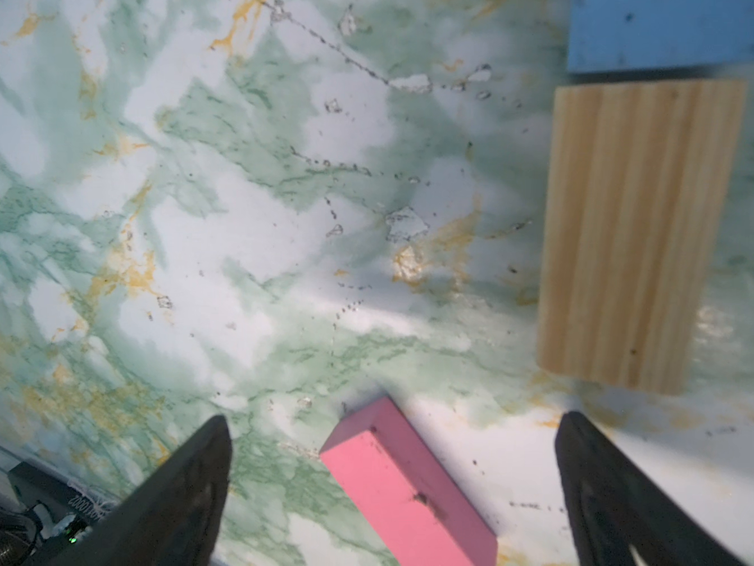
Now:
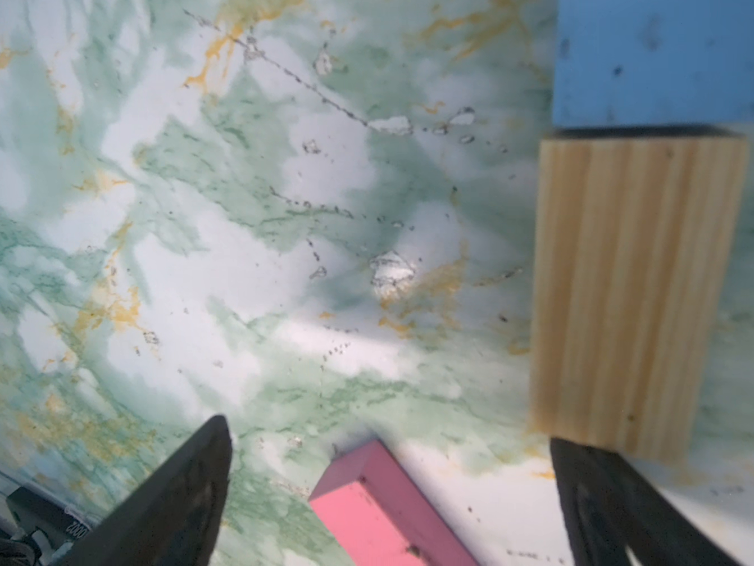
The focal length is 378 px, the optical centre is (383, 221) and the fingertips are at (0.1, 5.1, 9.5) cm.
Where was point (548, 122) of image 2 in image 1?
[562, 71]
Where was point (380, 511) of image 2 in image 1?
[389, 460]
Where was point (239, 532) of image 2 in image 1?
[244, 498]
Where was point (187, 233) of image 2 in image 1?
[206, 195]
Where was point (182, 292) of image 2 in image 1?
[198, 255]
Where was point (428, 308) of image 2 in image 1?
[441, 262]
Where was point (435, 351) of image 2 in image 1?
[446, 304]
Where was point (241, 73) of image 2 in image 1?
[267, 35]
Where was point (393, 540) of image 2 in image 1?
[402, 488]
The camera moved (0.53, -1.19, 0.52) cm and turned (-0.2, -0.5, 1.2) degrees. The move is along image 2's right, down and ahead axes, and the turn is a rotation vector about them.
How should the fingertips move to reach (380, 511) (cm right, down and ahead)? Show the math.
Same point in image 1: (389, 460)
Lens distortion: small
Without the rotation = (389, 460) rotated by (0.2, 0.5, -1.2) degrees = (397, 458)
Shift in y = 458 - 511 = -53 px
Pixels from centre = 458 - 221 = 237 px
Depth = (focal length * move down - pixels from centre * move ahead) / shift = (378 * (-1.19) - 237 * 0.52) / (-53) = (-449.82 - 123.24) / (-53) = -573.06 / (-53) = 10.8 cm
Right of the camera ~ -0.1 cm
Down from the camera ~ 7.8 cm
From the fingertips = (right, down, depth) - fingertips = (-0.1, 7.8, 10.8) - (0.1, 5.1, 9.5) = (-0.2, 2.7, 1.3) cm
Between the fingers? no
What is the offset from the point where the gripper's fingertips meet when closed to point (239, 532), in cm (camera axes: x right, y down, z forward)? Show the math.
Same point in image 1: (244, 498)
Lens distortion: small
Without the rotation = (244, 498) rotated by (0.2, 0.5, -1.2) degrees = (254, 498)
Shift in y = 498 - 532 = -34 px
Pixels from centre = 498 - 221 = 277 px
Depth = (focal length * move down - pixels from centre * move ahead) / shift = (378 * (-1.19) - 277 * 0.52) / (-34) = (-449.82 - 144.04) / (-34) = -593.86 / (-34) = 17.5 cm
Right of the camera ~ -6.8 cm
Down from the camera ~ 13.5 cm
From the fingertips = (right, down, depth) - fingertips = (-6.8, 13.5, 17.5) - (0.1, 5.1, 9.5) = (-6.9, 8.4, 8.0) cm
Between the fingers? no
